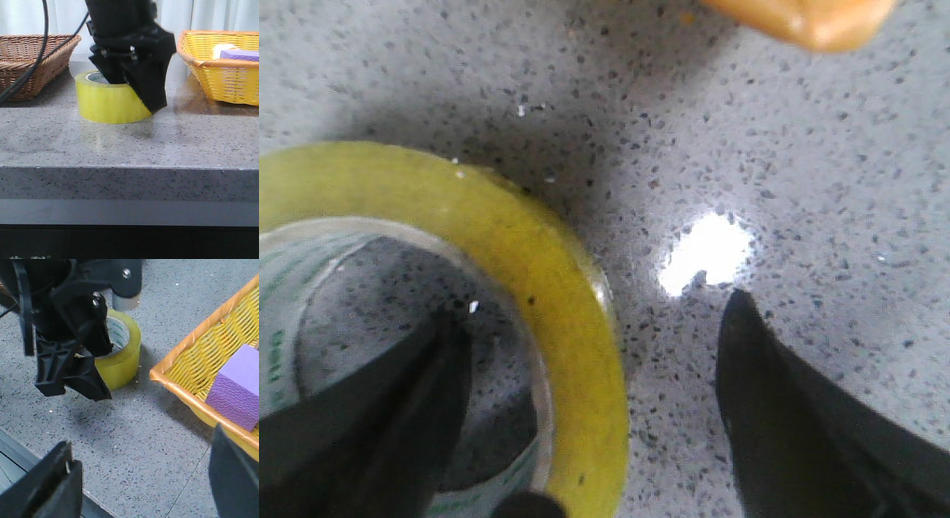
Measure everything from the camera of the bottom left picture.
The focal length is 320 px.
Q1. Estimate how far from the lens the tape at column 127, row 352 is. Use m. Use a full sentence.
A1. The z-distance from the camera to the tape at column 127, row 352 is 0.387 metres.

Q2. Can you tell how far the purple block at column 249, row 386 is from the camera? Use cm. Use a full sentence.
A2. From the viewpoint of this photo, the purple block at column 249, row 386 is 32.3 centimetres away.

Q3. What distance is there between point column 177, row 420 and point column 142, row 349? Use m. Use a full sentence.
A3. Measured point to point, point column 177, row 420 and point column 142, row 349 are 0.125 metres apart.

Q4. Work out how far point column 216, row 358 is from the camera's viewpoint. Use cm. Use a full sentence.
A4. Seen from the camera, point column 216, row 358 lies at a depth of 41.0 centimetres.

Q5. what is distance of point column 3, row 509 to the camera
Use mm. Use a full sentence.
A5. Looking through the camera, point column 3, row 509 is about 75 millimetres away.

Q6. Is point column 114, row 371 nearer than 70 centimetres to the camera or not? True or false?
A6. True.

